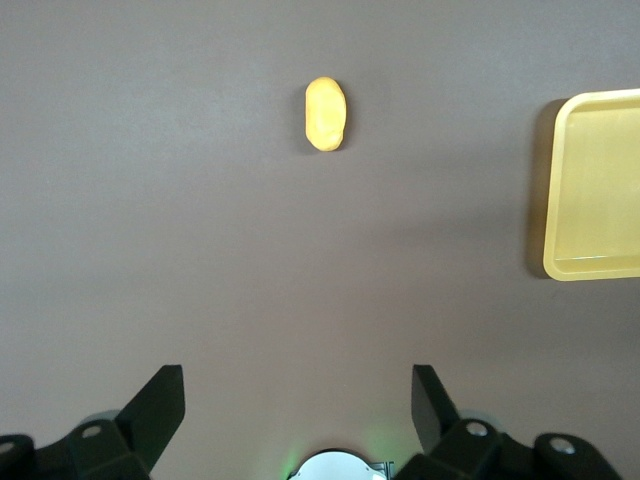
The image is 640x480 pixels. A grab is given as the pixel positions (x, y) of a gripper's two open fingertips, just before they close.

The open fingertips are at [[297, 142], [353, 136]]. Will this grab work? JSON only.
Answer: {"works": true}

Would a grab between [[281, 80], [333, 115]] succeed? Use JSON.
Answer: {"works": false, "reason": "finger_hits_object"}

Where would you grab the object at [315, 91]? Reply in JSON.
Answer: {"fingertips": [[299, 114], [353, 116]]}

